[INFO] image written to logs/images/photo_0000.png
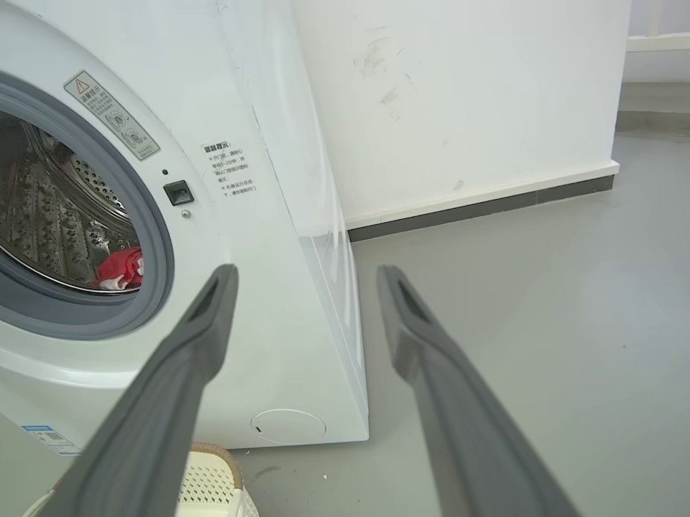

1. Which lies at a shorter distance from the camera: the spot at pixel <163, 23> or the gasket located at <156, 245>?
The spot at pixel <163, 23>
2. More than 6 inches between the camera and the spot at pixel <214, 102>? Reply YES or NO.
YES
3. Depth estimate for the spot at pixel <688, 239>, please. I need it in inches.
31.7 inches
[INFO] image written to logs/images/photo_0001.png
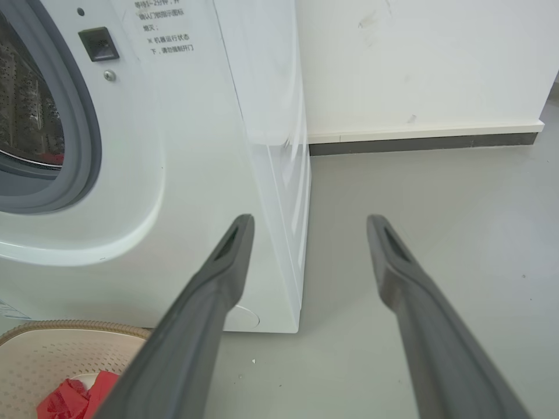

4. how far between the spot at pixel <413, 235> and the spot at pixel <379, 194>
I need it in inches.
6.5 inches
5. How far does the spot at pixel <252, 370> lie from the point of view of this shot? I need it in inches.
19.6 inches
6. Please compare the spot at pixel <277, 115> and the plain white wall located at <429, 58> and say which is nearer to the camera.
The spot at pixel <277, 115>
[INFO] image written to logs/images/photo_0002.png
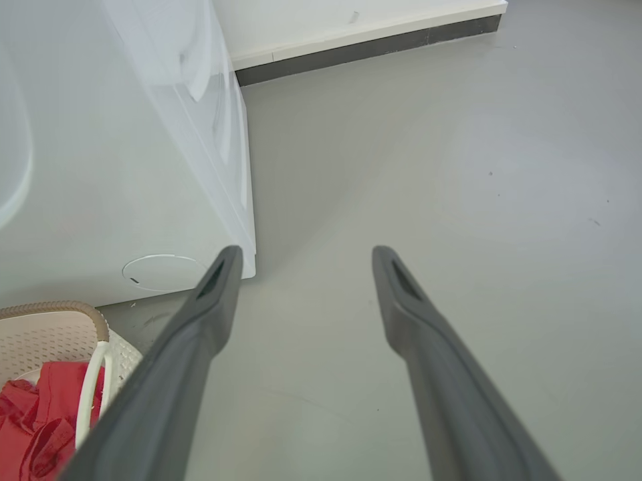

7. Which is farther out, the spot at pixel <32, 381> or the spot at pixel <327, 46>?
The spot at pixel <327, 46>
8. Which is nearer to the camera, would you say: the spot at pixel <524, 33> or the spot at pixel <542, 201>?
The spot at pixel <542, 201>
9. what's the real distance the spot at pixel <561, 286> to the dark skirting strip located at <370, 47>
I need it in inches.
27.7 inches
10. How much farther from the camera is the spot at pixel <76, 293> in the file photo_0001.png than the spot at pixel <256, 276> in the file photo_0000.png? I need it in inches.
4.7 inches
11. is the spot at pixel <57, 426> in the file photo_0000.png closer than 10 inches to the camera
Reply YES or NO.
NO
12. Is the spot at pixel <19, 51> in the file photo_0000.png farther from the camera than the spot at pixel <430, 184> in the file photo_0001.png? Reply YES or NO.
NO
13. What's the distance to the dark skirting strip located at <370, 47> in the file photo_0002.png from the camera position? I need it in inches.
33.2 inches
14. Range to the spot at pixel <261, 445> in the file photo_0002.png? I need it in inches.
16.5 inches
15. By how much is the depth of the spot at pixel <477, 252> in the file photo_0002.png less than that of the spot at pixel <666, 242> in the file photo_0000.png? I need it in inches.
10.6 inches
